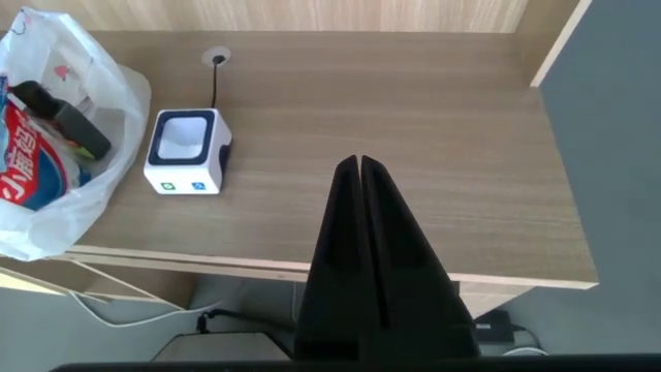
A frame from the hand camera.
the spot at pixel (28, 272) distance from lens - 33 inches
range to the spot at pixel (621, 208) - 47 inches
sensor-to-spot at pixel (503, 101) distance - 21 inches
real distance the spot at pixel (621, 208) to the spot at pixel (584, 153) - 10 inches
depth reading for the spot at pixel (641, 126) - 54 inches
